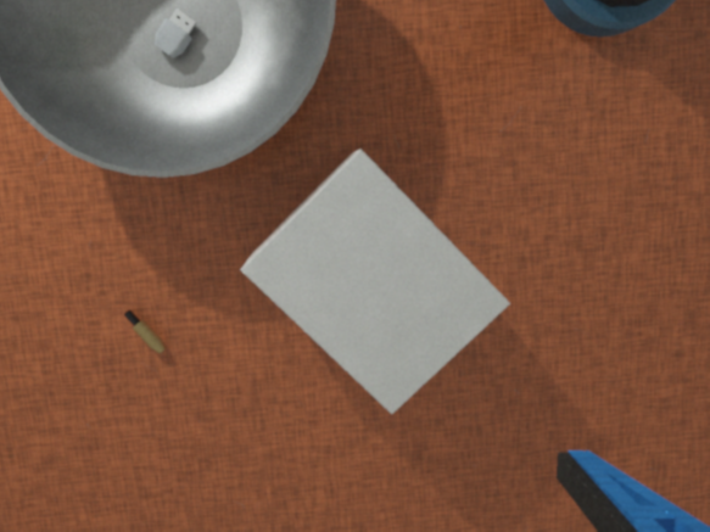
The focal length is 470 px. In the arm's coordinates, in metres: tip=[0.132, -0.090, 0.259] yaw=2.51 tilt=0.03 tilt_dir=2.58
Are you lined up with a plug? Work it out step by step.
Plug: at (145, 332)
Going straight down, the gripper lands at: (297, 276)
Gap right in the image ≈ -0.106 m
Gap up in the image ≈ -0.049 m
Image right, in the arm's axes = (cos(yaw), sin(yaw)) = (cos(2.51), sin(2.51)) = (-0.807, 0.590)
Image up, in the arm's axes = (-sin(yaw), cos(yaw)) = (-0.590, -0.807)
Move = gap right × image right + gap up × image up = -0.106 × (-0.807, 0.590) + (-0.049) × (-0.590, -0.807) = (0.114, -0.023) m
Target = tip + move = (0.132, -0.090) + (0.114, -0.023) = (0.246, -0.113) m
Length of the move = √(0.114² + (-0.023)²) = 0.116 m
Lined up (within 0.02 m)? 0.116 ≥ 0.02, so no
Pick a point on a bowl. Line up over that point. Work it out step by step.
Bowl: at (112, 67)
Going straight down, the gripper lands at: (297, 276)
Gap right in the image ≈ -0.117 m
Gap up in the image ≈ 0.125 m
Image right, in the arm's axes = (cos(yaw), sin(yaw)) = (cos(2.51), sin(2.51)) = (-0.807, 0.590)
Image up, in the arm's axes = (-sin(yaw), cos(yaw)) = (-0.590, -0.807)
Move = gap right × image right + gap up × image up = -0.117 × (-0.807, 0.590) + 0.125 × (-0.590, -0.807) = (0.021, -0.170) m
Target = tip + move = (0.132, -0.090) + (0.021, -0.170) = (0.153, -0.260) m
Length of the move = √(0.021² + (-0.170)²) = 0.171 m
Lined up to begin with (within 0.02 m)? 0.171 ≥ 0.02, so no
